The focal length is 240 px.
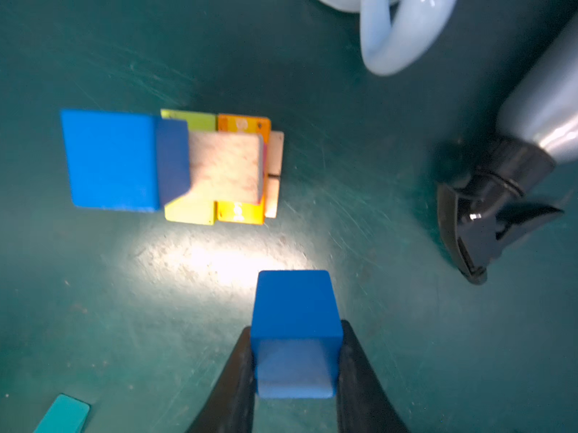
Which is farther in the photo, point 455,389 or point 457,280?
point 455,389

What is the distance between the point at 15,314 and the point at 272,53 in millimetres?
279

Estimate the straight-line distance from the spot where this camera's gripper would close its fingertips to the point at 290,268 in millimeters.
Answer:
91

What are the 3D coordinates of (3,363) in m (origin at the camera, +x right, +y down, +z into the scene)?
(-0.248, 0.119, 0.218)

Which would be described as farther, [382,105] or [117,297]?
[117,297]

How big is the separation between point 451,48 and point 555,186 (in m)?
0.12

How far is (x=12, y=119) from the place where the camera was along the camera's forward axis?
0.16m

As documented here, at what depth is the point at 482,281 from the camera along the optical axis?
6.81 inches

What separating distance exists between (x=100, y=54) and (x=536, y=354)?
15.15 inches

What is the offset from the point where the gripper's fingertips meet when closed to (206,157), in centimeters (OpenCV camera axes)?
(-3.5, -6.8, 0.9)

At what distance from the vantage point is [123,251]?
0.607ft

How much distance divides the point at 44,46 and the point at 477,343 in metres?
0.37

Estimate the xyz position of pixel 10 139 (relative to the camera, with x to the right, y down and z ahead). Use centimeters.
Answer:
(-19.0, -4.9, 16.0)

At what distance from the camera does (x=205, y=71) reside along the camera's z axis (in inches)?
5.80

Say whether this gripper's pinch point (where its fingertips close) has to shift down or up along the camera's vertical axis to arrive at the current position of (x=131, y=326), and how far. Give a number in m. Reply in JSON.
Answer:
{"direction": "down", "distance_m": 0.041}

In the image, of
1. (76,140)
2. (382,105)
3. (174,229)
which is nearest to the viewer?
(76,140)

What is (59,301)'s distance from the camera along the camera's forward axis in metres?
0.20

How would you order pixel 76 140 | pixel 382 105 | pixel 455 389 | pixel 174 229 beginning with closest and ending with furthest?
pixel 76 140, pixel 382 105, pixel 174 229, pixel 455 389

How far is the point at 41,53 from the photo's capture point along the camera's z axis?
14.4 cm

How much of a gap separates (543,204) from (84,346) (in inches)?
14.59

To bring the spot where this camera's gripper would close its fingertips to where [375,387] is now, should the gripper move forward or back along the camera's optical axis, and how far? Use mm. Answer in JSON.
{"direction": "back", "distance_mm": 30}

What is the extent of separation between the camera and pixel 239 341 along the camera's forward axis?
8.5 centimetres

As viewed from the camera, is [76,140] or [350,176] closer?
[76,140]

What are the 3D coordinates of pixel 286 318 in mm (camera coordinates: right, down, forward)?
(-1, 30, 81)

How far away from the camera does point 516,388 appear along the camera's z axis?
0.725 ft

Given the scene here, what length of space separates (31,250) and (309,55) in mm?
242

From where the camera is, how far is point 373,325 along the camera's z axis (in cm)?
20.3
